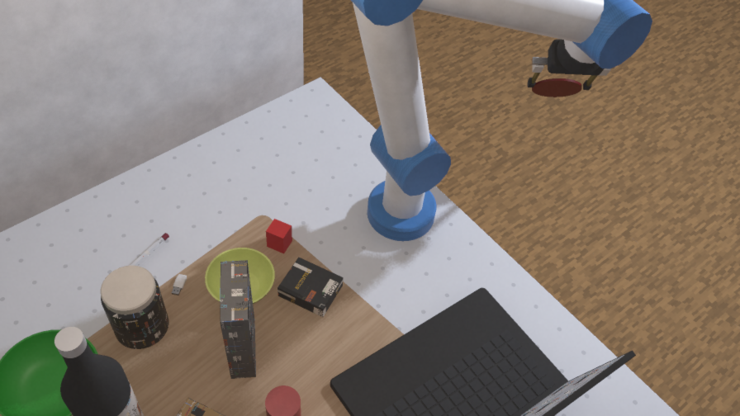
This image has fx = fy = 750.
**Question:** Which of these two is further from the camera: point x=258, y=33, the bottle at x=93, y=380?
**Answer:** Point x=258, y=33

**Question:** Verify: the jar at x=135, y=307 has smaller depth from the camera than point x=664, y=338.
**Answer:** Yes

**Question:** the camera and the box at x=238, y=319 less than 200 cm apart?
**Answer:** Yes

**Question:** nearer the camera? point x=388, y=94 or point x=285, y=249
**Answer:** Point x=388, y=94

**Question:** Calculate the distance from the box at x=238, y=319 to point x=259, y=272.
**Answer:** Around 24.5 cm

**Question:** If you measured straight from the bottle at x=93, y=380 to point x=258, y=33 with a ruler, what would you get?
**Answer:** Around 80.3 cm

**Question:** What distance separates point x=259, y=272 from the camera?
**Answer:** Around 123.0 cm

**Question:** Say the depth of point x=717, y=272.
**Answer:** Around 230.8 cm

